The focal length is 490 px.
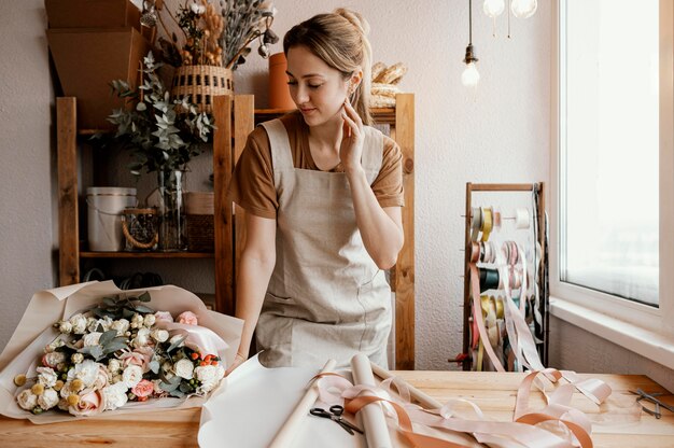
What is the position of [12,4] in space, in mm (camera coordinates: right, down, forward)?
(-1368, -923, 2076)

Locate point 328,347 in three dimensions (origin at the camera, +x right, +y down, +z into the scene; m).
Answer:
(-0.02, 0.36, 1.42)

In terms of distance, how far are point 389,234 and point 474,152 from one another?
1137 millimetres

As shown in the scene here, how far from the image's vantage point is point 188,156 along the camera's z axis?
209 centimetres

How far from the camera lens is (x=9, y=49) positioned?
6.82 feet

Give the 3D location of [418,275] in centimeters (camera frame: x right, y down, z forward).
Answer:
(39, 24, 234)

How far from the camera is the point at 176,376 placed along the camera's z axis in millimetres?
805

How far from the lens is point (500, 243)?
91.1 inches

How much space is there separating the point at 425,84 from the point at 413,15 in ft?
1.07

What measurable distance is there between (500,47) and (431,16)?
35 cm

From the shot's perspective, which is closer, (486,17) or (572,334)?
(572,334)

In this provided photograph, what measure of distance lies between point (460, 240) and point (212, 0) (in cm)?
163

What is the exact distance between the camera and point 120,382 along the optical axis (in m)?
0.77

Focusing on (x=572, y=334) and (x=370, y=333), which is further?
(x=572, y=334)

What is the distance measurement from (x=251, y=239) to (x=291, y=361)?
0.36 meters

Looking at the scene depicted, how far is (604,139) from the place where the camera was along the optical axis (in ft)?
5.96

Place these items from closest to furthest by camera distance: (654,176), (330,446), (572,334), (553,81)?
(330,446), (654,176), (572,334), (553,81)

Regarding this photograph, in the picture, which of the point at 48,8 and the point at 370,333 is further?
the point at 48,8

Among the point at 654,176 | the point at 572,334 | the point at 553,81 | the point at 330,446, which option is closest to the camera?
the point at 330,446

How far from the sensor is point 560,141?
2.20 meters

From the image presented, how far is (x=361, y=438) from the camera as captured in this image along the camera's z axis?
2.18 feet

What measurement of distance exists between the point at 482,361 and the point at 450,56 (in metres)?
1.38

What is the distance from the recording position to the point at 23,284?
6.89 feet
